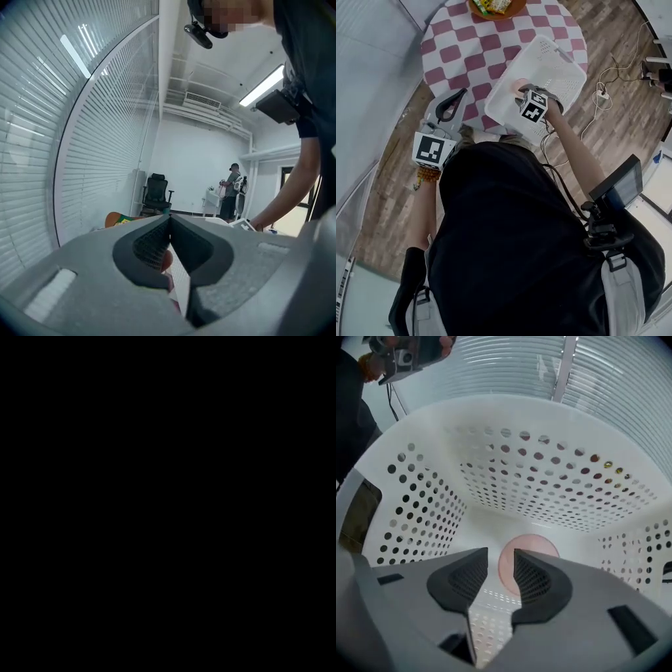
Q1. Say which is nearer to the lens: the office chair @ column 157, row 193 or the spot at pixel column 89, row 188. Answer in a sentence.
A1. Between the spot at pixel column 89, row 188 and the office chair @ column 157, row 193, the nearer to the camera turns out to be the spot at pixel column 89, row 188.

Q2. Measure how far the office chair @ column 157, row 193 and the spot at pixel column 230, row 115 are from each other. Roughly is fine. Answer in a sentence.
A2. Measured in 3D, the distance from the office chair @ column 157, row 193 to the spot at pixel column 230, row 115 is 3.0 m.

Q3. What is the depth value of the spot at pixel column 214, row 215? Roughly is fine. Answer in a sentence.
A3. The spot at pixel column 214, row 215 has a depth from the camera of 2.2 m.

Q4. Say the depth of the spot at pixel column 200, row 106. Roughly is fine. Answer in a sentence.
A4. The estimated depth of the spot at pixel column 200, row 106 from the camera is 2.2 m.

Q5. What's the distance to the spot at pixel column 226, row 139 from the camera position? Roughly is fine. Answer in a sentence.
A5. From the viewpoint of this photo, the spot at pixel column 226, row 139 is 2.9 m away.

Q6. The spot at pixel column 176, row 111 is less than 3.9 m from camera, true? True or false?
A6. True

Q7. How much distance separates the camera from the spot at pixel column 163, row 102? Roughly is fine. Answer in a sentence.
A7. The estimated depth of the spot at pixel column 163, row 102 from the camera is 2.2 m.

